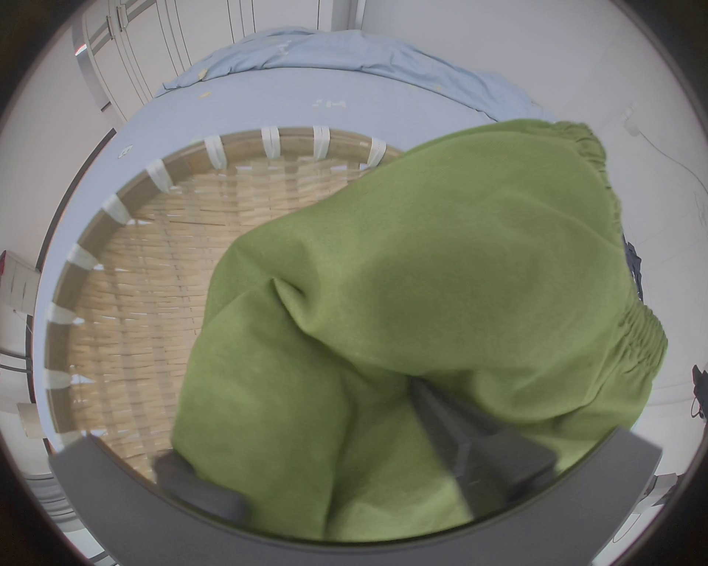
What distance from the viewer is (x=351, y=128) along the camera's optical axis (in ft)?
0.666

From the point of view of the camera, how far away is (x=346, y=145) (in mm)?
94

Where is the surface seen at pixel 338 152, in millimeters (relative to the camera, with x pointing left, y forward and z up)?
(9, 97, 75)

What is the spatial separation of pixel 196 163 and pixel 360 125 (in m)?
0.219

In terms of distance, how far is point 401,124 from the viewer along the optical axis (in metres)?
0.220

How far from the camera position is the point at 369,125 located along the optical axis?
0.687ft

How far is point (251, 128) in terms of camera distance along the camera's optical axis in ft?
0.623

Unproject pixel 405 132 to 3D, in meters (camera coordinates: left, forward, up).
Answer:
(-0.071, 0.214, 0.206)

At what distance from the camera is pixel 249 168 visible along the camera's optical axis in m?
0.089

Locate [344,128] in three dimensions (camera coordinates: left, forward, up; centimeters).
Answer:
(1.1, 20.2, 19.8)

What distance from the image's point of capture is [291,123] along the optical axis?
198 millimetres

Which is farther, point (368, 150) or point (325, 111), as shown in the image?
point (325, 111)

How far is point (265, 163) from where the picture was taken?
0.090 m

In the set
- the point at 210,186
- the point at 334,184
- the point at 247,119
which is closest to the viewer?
the point at 210,186

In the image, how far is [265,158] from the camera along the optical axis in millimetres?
88

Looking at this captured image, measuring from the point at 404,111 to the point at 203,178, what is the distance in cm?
31.4

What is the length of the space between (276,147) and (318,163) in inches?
1.01

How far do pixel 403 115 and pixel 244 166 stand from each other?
0.911 feet

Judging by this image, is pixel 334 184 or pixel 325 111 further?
pixel 325 111

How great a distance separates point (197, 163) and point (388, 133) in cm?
22.9

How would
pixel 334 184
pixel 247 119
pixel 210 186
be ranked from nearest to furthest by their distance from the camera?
pixel 210 186
pixel 334 184
pixel 247 119

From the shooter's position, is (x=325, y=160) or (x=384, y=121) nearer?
(x=325, y=160)
